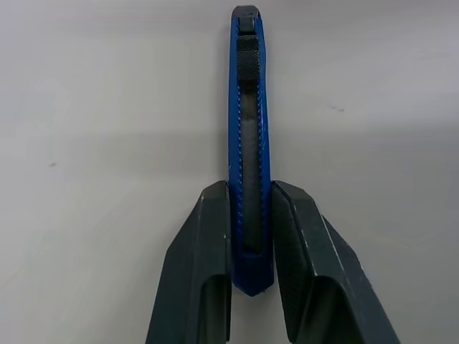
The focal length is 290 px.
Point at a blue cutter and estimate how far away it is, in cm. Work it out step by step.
Location: (249, 144)
Edge pixels: (228, 151), (269, 150)
Apparent span = √((269 − 228)² + (151 − 150)²) = 41 px
Real span ≈ 1.4 cm
Depth = focal length × real span / apparent span = 290 × 1.4 / 41 = 9.9 cm
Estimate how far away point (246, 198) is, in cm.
9.2
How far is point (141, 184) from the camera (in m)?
0.105
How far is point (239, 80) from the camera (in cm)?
10.5
